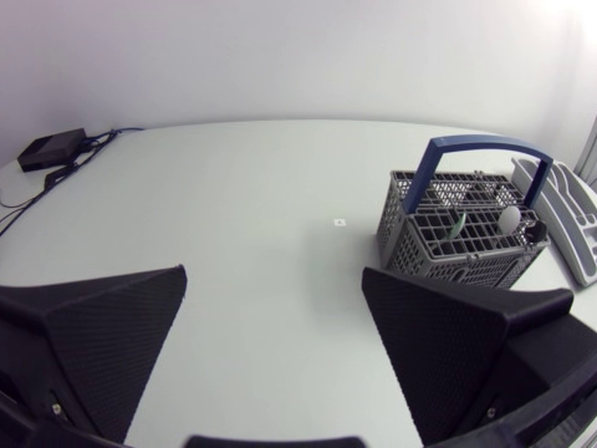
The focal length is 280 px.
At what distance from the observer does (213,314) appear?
33.5 centimetres

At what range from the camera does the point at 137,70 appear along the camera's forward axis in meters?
0.56

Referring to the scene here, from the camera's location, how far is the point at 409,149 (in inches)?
24.46

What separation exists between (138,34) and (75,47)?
21.1cm

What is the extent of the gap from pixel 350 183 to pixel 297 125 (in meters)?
0.26

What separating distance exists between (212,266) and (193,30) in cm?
54.5

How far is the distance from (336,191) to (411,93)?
1.378 feet

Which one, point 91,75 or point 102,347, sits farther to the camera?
point 91,75

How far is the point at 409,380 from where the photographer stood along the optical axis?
72 mm

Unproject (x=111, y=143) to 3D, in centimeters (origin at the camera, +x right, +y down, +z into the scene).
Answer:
(-51.7, -21.6, 63.4)

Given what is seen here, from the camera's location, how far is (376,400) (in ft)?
0.87

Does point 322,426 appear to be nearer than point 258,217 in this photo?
Yes

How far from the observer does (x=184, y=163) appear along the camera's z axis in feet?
1.85

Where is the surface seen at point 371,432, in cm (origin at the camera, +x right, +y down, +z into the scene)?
(8.3, 22.6, 23.7)

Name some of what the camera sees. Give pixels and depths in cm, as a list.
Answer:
- basket (463, 230): 28.3 cm

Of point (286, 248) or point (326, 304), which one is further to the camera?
point (286, 248)

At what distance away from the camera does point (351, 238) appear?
43.1 cm

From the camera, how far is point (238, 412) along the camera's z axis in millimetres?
251
